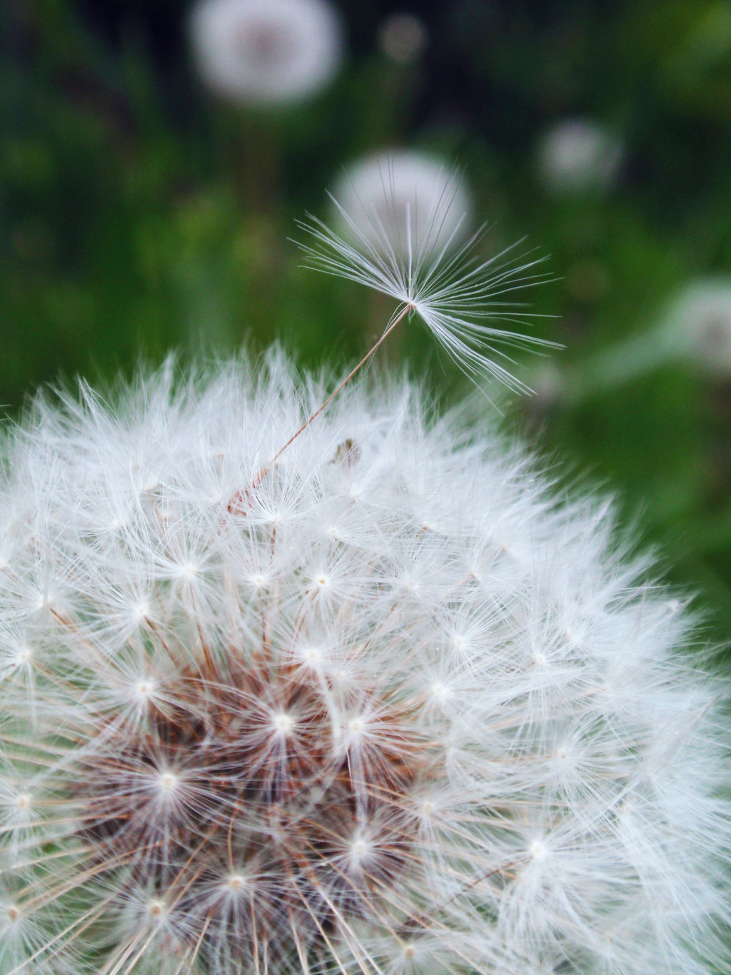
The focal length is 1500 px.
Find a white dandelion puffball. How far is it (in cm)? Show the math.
Location: (405, 203)
Endpoints: (334, 189), (470, 216)
Size in pixels = sqrt((470 - 334)**2 + (216 - 189)**2) = 139 px
Physical size ~ 4.8 cm
Depth = focal length * physical size / size in pixels = 1500 * 4.8 / 139 = 51.8 cm
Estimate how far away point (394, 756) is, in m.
0.326
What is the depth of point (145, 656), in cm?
32.6
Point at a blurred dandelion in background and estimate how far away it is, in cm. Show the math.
Location: (579, 156)
Endpoints: (537, 160), (623, 152)
Size in pixels = sqrt((623 - 537)**2 + (160 - 152)**2) = 86 px
Physical size ~ 3.4 cm
Depth = focal length * physical size / size in pixels = 1500 * 3.4 / 86 = 59.3 cm
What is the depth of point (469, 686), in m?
0.327
